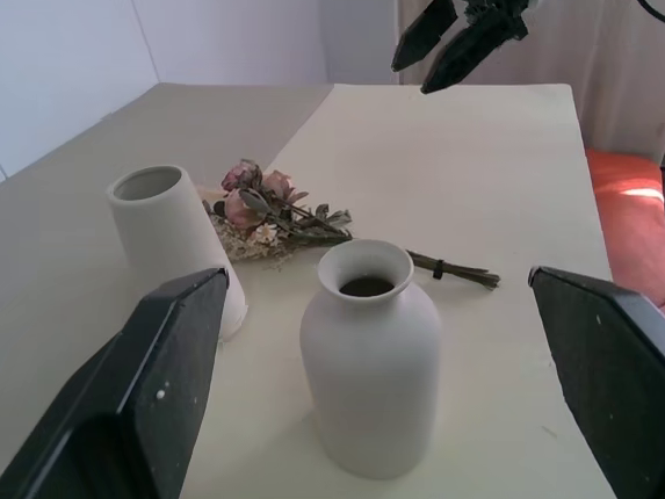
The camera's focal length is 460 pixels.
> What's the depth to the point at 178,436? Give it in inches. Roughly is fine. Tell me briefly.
3 inches.
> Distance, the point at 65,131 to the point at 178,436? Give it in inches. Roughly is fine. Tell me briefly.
About 34 inches apart.
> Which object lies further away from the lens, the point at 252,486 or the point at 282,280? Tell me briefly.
The more distant is the point at 282,280.
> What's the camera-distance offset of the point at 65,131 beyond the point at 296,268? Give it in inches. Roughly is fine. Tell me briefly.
13 inches more distance.
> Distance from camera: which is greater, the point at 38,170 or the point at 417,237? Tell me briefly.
The point at 38,170 is further.
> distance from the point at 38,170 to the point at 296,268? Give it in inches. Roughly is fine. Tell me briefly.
~20 inches
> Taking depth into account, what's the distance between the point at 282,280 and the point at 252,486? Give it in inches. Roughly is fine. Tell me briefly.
Just about 8 inches.
